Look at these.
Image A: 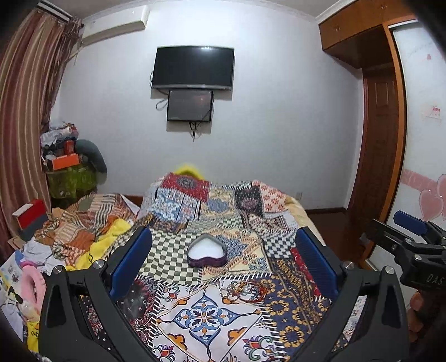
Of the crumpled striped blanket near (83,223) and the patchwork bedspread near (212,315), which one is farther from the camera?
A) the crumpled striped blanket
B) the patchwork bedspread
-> A
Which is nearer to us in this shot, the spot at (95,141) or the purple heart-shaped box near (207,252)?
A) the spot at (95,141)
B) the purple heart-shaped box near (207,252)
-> B
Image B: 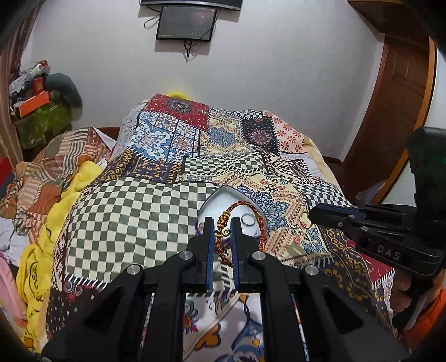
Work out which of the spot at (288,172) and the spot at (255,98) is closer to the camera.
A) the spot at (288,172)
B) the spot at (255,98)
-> A
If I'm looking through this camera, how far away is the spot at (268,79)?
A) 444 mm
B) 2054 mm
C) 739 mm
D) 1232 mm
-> D
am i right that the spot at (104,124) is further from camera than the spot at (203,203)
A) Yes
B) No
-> A
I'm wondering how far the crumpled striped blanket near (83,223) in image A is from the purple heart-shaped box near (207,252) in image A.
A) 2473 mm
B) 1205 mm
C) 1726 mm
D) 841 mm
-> D
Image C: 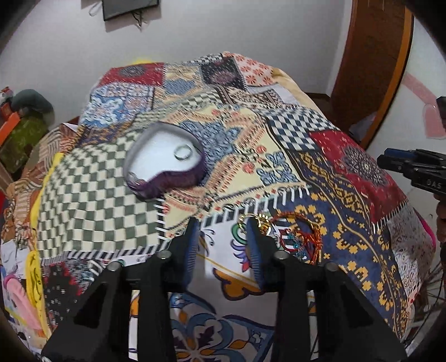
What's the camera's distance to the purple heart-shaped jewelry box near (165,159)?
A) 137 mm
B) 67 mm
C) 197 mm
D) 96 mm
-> C
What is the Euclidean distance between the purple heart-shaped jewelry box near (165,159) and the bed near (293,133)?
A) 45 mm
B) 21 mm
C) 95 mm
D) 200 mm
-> D
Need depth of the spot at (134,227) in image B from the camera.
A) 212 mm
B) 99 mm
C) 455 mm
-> A
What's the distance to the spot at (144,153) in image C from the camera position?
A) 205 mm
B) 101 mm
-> A
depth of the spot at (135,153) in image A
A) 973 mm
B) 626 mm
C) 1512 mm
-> C
